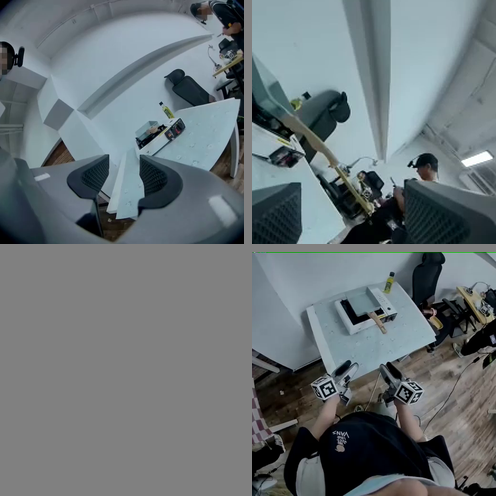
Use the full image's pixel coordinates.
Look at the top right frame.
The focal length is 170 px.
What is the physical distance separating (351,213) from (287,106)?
1.97 metres

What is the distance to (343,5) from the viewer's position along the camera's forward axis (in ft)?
2.12

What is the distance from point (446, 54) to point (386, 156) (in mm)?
2492

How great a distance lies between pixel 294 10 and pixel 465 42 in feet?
6.75

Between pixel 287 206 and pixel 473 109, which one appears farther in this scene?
pixel 473 109

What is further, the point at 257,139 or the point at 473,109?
the point at 473,109

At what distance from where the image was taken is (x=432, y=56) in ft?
4.64

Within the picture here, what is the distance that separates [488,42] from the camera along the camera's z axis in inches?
70.93

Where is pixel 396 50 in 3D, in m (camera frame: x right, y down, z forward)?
(0.143, -0.419, 0.947)

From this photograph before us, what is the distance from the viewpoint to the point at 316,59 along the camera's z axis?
0.79 meters

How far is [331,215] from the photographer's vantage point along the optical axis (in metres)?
0.57

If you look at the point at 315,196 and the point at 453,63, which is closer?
the point at 315,196

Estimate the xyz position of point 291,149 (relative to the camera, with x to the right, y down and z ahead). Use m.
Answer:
(-0.220, 0.079, 0.425)

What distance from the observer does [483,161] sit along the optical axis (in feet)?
10.63

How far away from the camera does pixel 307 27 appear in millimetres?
616

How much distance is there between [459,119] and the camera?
11.793 ft

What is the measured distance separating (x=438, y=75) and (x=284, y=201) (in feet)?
7.09
